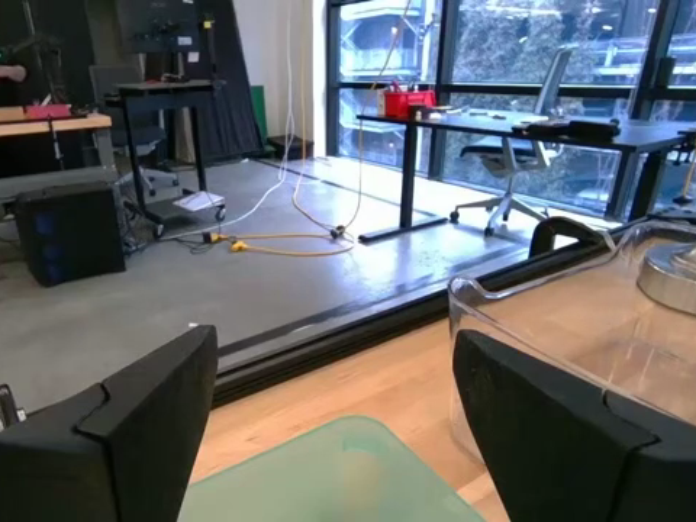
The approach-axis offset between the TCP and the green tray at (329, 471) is 7.9 cm.
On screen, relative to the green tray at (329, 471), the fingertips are higher.
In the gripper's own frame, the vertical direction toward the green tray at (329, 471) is down.
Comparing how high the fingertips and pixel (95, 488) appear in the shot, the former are higher.
